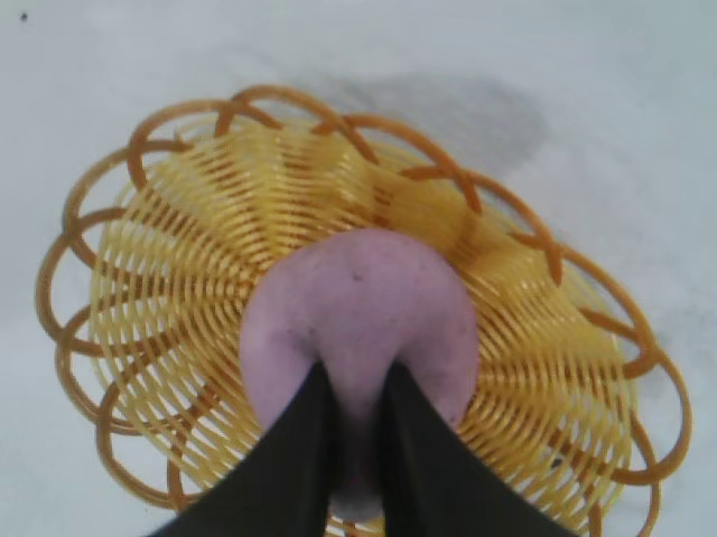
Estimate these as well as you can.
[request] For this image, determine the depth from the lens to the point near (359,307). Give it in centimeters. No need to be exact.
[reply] approximately 12 cm
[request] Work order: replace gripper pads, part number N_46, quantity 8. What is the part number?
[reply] N_46
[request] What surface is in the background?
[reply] It is a pale, whitish surface.
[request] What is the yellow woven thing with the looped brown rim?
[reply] It is a wicker-style basket.
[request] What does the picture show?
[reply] A yellow woven basket with a rounded pinkish object at its middle and dark gripper fingers reaching in from the bottom edge.
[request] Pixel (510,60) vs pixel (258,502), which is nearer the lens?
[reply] pixel (258,502)
